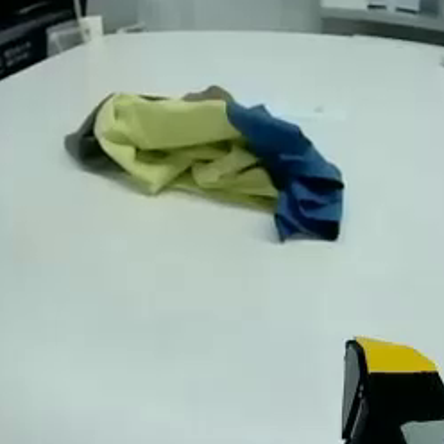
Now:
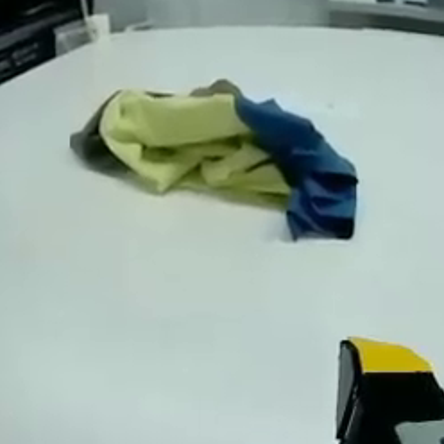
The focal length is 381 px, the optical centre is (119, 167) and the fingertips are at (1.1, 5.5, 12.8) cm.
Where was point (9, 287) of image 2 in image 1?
[4, 284]
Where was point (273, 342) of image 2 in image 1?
[263, 339]
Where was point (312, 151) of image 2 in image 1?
[299, 156]
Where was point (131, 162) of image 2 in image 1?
[125, 163]
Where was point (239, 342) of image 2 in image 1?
[230, 339]
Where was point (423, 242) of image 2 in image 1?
[408, 245]
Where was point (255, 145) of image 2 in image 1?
[244, 150]
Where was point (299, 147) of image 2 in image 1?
[287, 152]
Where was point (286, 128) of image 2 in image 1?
[275, 134]
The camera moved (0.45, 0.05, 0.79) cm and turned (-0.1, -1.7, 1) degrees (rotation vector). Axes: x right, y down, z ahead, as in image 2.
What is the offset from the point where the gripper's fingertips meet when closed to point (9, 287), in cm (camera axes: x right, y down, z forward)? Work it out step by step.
Match in image 1: (4, 284)
Lens distortion: too large to triangulate
Estimated depth ≈ 26.8 cm
Right of the camera ≈ -8.2 cm
Down from the camera ≈ 9.0 cm
Offset = (right, down, depth) - fingertips = (-8.2, 9.0, 26.8) - (1.1, 5.5, 12.8) = (-9.3, 3.5, 14.0) cm
Between the fingers? no
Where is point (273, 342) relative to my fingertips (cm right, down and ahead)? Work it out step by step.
Match in image 1: (263, 339)
Lens distortion: too large to triangulate
Estimated depth ≈ 18.7 cm
Right of the camera ≈ 8.7 cm
Down from the camera ≈ 10.0 cm
Offset = (right, down, depth) - fingertips = (8.7, 10.0, 18.7) - (1.1, 5.5, 12.8) = (7.6, 4.5, 5.9) cm
Between the fingers? no
